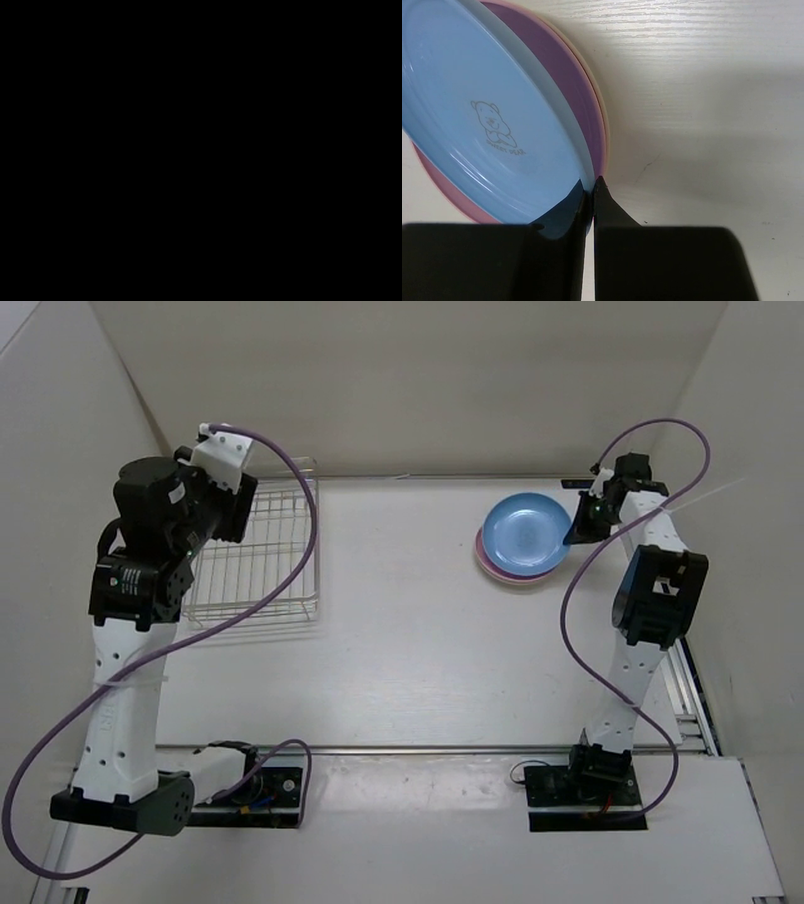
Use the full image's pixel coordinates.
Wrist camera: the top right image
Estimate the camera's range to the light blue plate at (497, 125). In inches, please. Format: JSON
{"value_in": 6.7}
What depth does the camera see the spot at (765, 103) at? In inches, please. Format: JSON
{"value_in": 6.4}
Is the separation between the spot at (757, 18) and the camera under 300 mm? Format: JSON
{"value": true}
